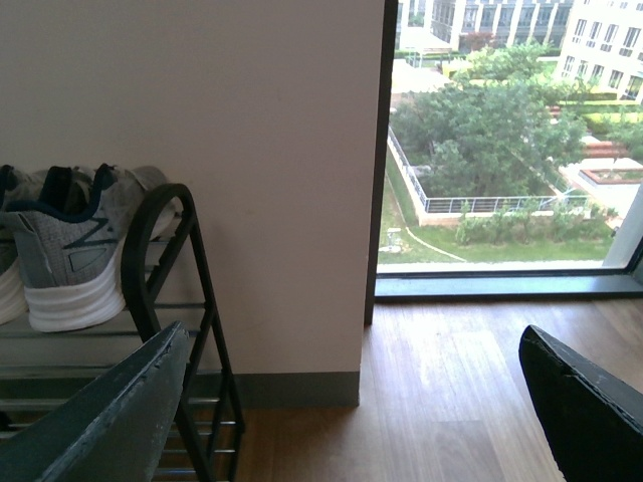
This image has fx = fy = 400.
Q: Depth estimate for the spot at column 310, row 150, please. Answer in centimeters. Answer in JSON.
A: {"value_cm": 52.5}
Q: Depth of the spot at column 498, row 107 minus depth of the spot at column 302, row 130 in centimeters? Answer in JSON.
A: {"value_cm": 37.5}
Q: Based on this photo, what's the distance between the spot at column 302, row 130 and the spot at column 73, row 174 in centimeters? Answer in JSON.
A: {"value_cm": 26.2}
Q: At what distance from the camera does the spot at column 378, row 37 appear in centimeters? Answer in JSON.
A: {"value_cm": 45.6}
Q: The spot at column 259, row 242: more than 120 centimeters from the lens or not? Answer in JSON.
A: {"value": false}
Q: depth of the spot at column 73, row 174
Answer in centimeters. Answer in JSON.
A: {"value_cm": 40.2}
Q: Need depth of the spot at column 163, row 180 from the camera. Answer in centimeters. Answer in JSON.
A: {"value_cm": 52.1}
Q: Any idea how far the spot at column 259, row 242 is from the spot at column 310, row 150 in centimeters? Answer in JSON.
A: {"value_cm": 16.2}
